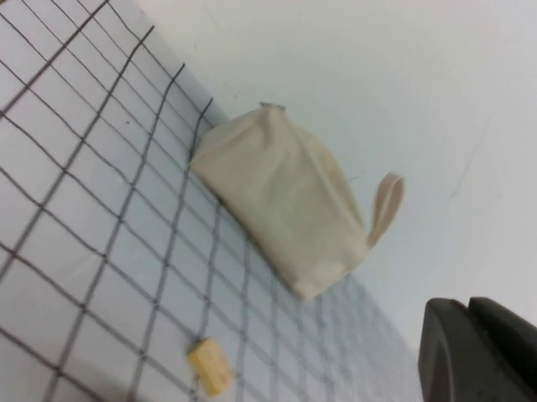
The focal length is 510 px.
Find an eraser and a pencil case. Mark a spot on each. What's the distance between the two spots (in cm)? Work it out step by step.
Eraser: pixel (210, 366), depth: about 34.9 cm
Pencil case: pixel (282, 201), depth: about 48.6 cm
Difference across the image: about 12.7 cm
Depth difference = 48.6 - 34.9 = 13.7 cm
Distance = sqrt(difference across the image^2 + depth difference^2) = sqrt(12.7^2 + 13.7^2) = 18.7 cm
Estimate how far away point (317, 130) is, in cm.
63.2
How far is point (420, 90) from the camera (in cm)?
60.6
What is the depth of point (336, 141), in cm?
64.0
